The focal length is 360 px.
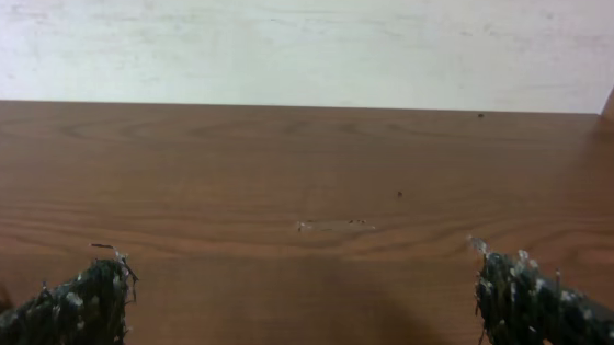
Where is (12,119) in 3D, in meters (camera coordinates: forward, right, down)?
(0.524, -0.454, -0.081)

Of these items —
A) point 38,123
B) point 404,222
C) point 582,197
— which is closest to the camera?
point 404,222

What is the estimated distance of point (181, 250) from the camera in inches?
12.84

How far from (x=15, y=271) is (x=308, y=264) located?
0.826ft

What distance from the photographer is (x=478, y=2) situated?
540 mm

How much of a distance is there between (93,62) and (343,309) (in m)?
0.550

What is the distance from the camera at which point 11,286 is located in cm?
28.2

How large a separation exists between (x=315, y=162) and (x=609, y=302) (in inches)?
12.29

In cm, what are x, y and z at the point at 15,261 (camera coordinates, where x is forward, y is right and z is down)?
(30.4, -25.7, 7.9)

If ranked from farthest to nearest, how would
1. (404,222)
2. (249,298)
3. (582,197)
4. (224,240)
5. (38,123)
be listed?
(38,123) > (582,197) > (404,222) > (224,240) > (249,298)

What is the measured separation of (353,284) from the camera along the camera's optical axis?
0.307 meters

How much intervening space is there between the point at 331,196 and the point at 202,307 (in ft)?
0.613

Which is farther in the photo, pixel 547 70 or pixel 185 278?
pixel 547 70

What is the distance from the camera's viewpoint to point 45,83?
1.887 ft

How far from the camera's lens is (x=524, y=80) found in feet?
1.997

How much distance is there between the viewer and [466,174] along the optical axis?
0.460 meters

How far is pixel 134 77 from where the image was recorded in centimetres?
57.6

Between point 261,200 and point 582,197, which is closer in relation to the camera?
point 261,200

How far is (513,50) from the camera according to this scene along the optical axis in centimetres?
58.1

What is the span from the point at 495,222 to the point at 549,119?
351 mm

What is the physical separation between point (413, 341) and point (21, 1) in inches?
26.81

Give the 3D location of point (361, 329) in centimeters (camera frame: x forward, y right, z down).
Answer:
(27.2, 4.1, 11.8)

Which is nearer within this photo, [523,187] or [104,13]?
[523,187]
